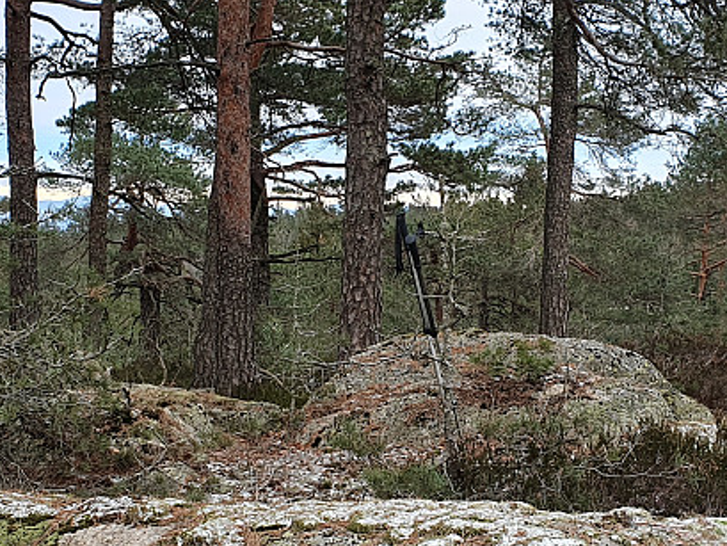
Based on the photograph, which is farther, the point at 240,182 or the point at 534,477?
the point at 240,182

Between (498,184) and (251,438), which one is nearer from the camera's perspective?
(251,438)

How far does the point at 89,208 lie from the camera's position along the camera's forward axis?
12077 millimetres

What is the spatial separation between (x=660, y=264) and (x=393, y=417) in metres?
12.3

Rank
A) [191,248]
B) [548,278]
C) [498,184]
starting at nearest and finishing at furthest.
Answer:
[548,278]
[498,184]
[191,248]

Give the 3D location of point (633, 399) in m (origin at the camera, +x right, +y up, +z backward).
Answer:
(1.96, -0.92, -5.77)

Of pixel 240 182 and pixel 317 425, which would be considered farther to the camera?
pixel 240 182

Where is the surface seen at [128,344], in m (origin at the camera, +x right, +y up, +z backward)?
(-1.53, -0.48, -5.31)

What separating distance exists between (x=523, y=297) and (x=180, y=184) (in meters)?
9.01

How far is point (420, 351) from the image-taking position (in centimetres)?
676

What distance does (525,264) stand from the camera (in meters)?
14.8

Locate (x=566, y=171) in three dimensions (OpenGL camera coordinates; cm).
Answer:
(281, 136, -1141)

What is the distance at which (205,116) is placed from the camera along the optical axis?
1339cm

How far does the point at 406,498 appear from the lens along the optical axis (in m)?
3.97

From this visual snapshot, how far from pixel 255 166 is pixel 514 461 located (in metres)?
9.52

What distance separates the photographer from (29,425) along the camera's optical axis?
16.8ft

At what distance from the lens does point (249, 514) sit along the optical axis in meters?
3.17

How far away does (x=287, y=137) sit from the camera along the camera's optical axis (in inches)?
526

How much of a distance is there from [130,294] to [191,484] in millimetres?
10044

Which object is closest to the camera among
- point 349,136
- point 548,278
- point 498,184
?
point 349,136

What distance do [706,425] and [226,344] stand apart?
16.3 ft

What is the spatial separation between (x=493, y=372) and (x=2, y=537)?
4.13 metres

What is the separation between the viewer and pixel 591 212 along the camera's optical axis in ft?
56.1
